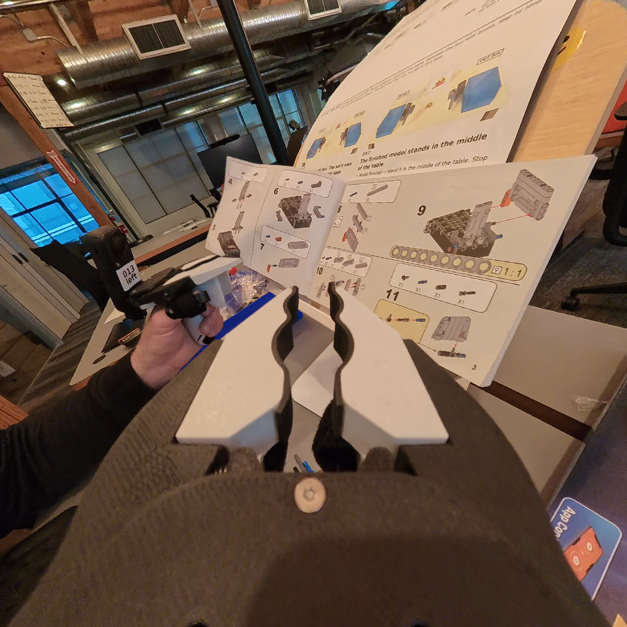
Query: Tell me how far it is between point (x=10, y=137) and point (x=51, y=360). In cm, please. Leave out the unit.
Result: 392.2
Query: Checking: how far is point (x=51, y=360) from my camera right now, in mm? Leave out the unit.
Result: 3280
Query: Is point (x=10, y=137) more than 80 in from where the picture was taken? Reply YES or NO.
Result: YES.
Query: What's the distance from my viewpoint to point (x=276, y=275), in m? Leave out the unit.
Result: 0.294
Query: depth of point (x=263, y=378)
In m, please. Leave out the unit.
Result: 0.078
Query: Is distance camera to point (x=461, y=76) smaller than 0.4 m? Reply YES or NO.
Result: YES.
